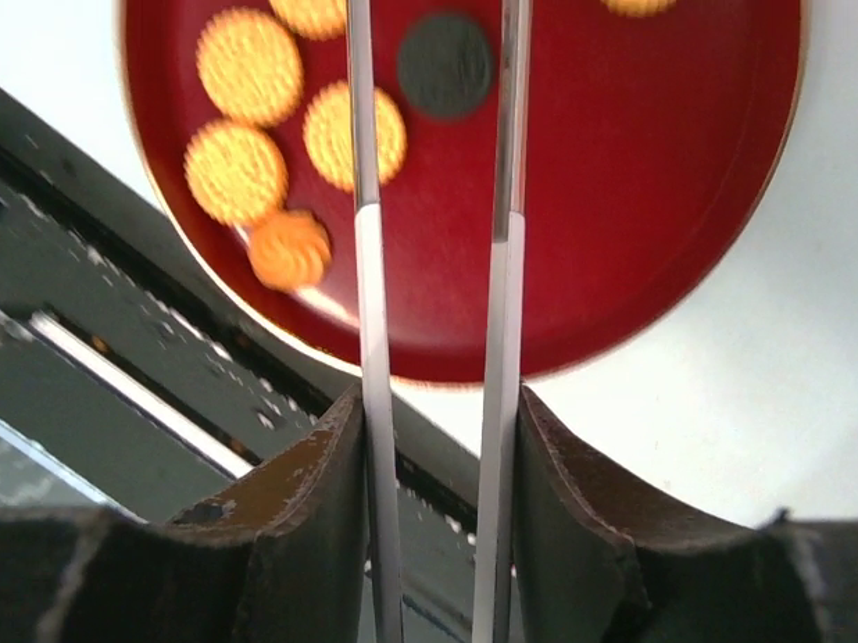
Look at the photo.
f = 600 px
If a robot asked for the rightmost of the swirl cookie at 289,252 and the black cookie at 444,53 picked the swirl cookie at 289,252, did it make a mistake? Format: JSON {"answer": "yes"}
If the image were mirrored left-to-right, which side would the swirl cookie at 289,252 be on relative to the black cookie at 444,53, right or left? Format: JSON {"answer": "right"}
